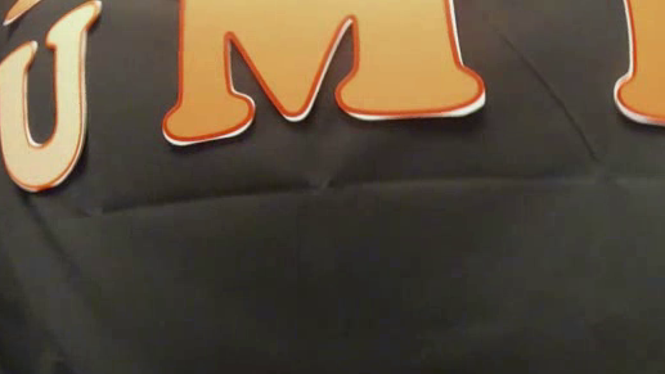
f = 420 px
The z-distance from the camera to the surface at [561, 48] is 39.7 cm.
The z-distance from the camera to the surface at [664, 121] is 37.0 cm.
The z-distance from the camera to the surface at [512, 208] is 42.3 cm.
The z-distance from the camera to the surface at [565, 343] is 41.0 cm.
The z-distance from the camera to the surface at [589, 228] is 40.1 cm.
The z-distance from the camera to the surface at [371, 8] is 44.4 cm.
